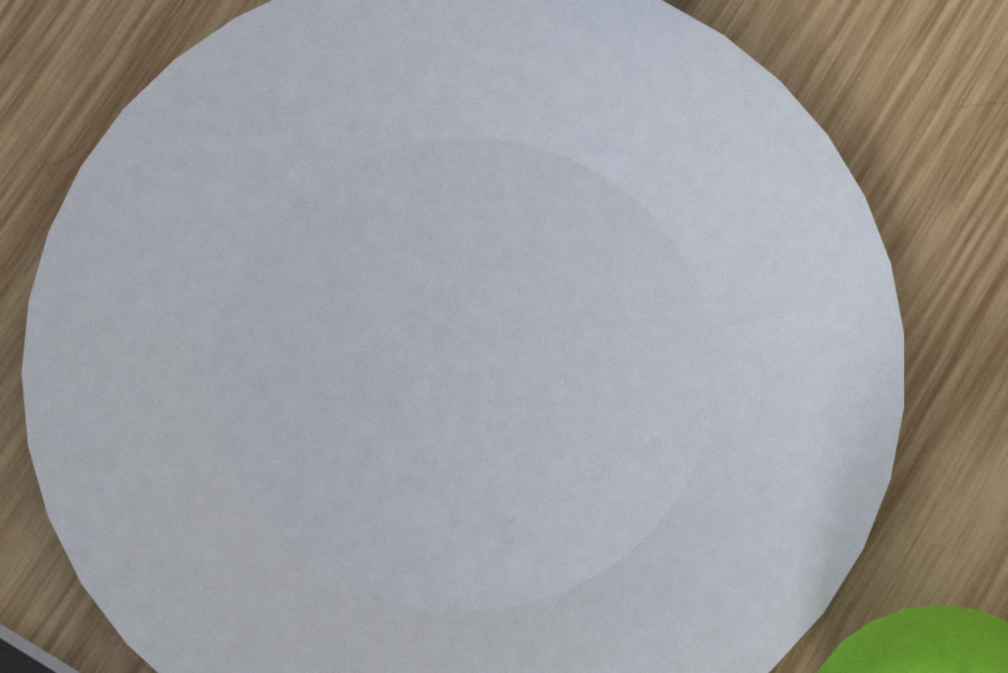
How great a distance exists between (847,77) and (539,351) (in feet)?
0.433

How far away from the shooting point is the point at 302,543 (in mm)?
988

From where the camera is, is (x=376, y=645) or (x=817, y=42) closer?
(x=376, y=645)

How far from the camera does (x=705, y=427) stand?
100.1 cm

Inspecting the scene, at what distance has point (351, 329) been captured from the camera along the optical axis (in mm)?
1012

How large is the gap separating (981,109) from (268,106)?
218 millimetres

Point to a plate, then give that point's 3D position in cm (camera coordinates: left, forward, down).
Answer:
[464,348], at (1.2, 100.9, 0.4)

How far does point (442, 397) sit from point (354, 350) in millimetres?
30

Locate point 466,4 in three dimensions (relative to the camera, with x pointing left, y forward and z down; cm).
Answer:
(1.1, 103.8, -10.2)

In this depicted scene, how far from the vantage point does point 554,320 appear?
1.012 m

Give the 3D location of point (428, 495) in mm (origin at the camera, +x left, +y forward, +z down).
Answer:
(22, 993, 47)

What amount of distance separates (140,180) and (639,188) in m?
0.150

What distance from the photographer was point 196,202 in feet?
3.344

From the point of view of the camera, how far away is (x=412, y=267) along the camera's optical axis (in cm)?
101.8

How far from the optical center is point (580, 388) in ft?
3.297

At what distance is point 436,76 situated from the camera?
1.034 metres

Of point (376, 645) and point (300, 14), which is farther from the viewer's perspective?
point (300, 14)
